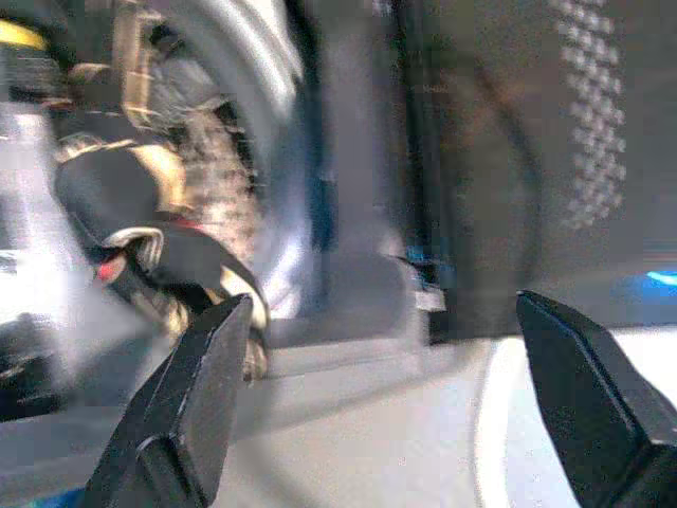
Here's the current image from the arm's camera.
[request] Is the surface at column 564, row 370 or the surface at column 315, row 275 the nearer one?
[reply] The surface at column 564, row 370.
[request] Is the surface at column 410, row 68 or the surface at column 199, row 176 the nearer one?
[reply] The surface at column 410, row 68.
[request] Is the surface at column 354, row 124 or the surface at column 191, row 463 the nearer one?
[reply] The surface at column 191, row 463.
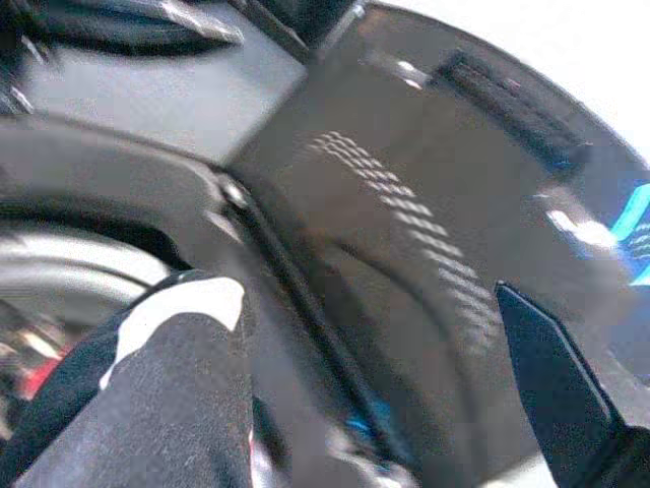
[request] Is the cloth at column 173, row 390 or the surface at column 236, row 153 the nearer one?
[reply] The cloth at column 173, row 390.
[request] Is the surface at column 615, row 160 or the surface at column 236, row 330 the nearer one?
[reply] The surface at column 236, row 330.
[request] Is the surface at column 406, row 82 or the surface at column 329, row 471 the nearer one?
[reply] The surface at column 329, row 471.
